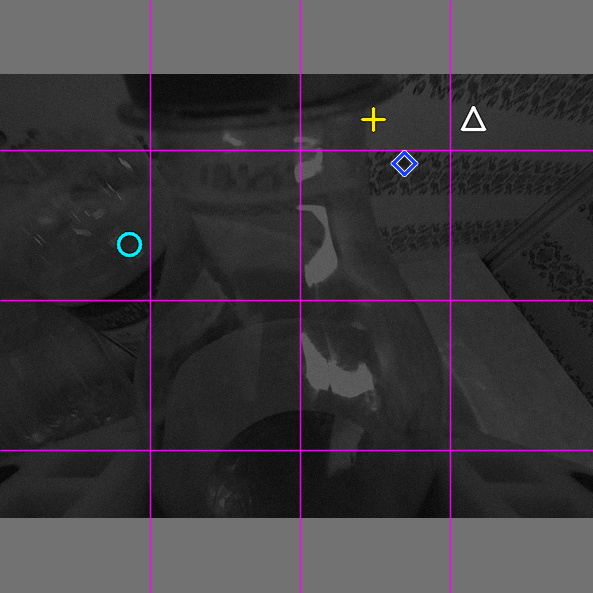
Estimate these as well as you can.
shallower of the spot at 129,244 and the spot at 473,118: spot at 129,244
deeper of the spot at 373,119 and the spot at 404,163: spot at 404,163
